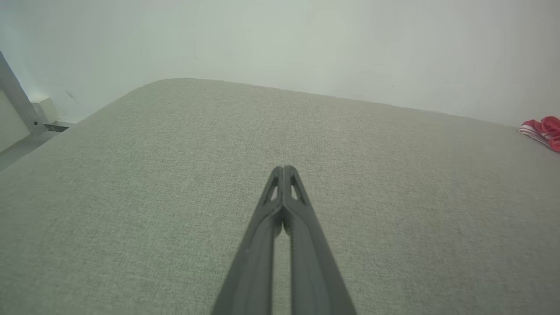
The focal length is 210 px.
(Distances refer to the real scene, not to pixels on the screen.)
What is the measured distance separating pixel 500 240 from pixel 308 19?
22.83 inches

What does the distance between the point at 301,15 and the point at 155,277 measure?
0.615 m

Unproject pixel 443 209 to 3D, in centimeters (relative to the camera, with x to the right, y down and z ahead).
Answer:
(17.7, 4.6, 22.5)

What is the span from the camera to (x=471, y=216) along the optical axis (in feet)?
0.727

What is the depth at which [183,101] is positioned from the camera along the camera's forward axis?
0.360 metres

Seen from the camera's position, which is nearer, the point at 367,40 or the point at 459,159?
the point at 459,159

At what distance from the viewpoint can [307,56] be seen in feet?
1.909

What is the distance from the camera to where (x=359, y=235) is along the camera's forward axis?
0.644ft

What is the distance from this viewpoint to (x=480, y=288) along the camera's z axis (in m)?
0.172

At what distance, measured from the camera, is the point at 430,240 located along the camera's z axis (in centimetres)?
19.8

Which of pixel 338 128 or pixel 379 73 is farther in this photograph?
pixel 379 73

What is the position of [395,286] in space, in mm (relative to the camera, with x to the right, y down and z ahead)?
(93, 97, 168)

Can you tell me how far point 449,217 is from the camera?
218mm

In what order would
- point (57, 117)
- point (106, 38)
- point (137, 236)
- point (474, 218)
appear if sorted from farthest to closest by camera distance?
point (57, 117) > point (106, 38) > point (474, 218) > point (137, 236)

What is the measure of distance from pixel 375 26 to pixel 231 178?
561 millimetres

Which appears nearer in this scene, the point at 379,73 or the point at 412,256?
the point at 412,256

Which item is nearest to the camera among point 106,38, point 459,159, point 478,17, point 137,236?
point 137,236

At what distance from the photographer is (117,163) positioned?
9.17 inches

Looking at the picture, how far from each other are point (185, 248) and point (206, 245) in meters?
0.017

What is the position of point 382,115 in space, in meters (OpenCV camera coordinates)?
(0.189, -0.095, 0.391)

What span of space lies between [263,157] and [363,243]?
0.465 feet

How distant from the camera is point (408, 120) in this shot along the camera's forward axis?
1.264ft

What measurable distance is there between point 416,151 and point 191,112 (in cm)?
33.8
